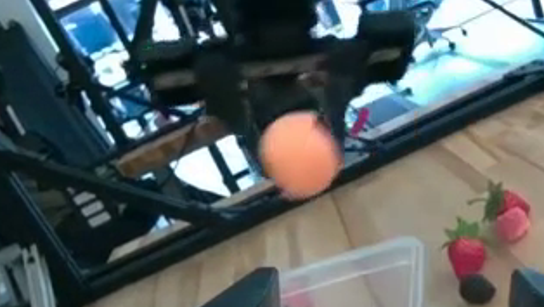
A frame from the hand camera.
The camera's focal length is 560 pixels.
Q1. What's the depth to point (335, 155)? A rough figure will do. Answer in a sentence.
A1. That's 34 cm.

Q2. Point (75, 264) is how far from the camera? A rough figure will do. Answer in a sentence.
A2. It's 82 cm away.

Q3. How far is point (531, 287) away from point (335, 155)? A rough figure will do. Answer in a sentence.
A3. The distance is about 25 cm.

Q4. How far would I have to move to get from point (323, 71) to point (75, 264) in a straight line? A rough figure will do. Tell me briefly.
A4. About 58 cm.

Q5. Need depth of point (432, 288) from the camera. A rough figure will do. Tell me briefly.
A5. Roughly 47 cm.

